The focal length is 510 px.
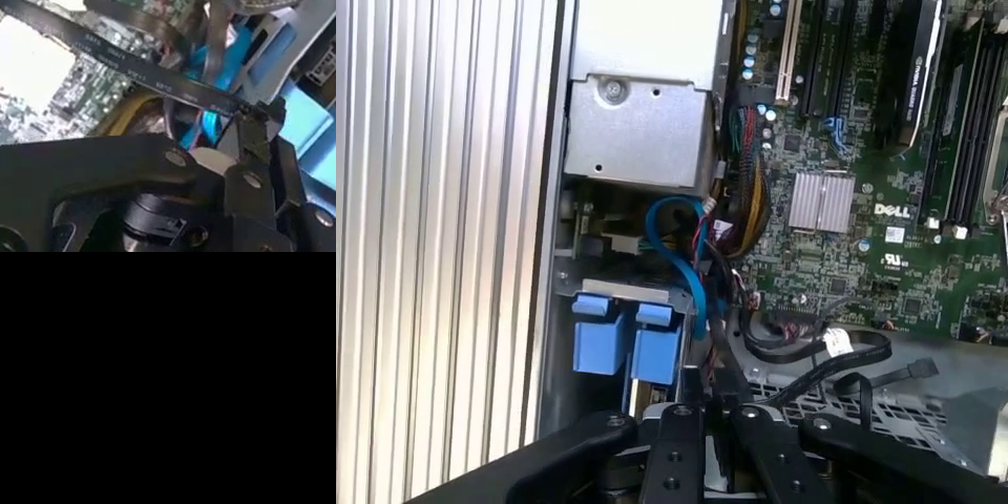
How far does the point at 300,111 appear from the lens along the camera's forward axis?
19.3 centimetres

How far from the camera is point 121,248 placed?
0.105 meters

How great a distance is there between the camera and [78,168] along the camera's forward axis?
0.094 metres

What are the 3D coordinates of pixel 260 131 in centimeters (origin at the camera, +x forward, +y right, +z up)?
(14.9, 2.7, -0.2)

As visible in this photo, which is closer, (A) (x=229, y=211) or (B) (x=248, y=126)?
(A) (x=229, y=211)

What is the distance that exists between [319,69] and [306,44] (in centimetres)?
1.1

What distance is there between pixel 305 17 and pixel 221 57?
3.9cm

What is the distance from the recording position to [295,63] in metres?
0.199

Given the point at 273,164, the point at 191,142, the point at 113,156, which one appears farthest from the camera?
the point at 191,142

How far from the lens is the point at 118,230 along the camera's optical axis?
0.348 feet

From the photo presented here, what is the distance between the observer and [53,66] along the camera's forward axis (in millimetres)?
321

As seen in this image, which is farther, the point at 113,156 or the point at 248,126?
the point at 248,126

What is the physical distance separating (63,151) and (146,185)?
0.66 inches

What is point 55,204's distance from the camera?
0.084 metres

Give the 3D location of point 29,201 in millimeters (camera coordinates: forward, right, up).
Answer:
(82, -21, -12)

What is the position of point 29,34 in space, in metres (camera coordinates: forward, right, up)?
(0.311, -0.078, 0.052)

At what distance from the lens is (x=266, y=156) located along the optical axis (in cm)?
13.7

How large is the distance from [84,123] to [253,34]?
0.454 feet

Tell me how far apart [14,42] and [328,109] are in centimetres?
18.8

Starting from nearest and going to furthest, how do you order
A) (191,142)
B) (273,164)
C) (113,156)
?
(113,156) → (273,164) → (191,142)

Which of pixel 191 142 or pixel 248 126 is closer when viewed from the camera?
pixel 248 126

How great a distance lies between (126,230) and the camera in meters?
0.106
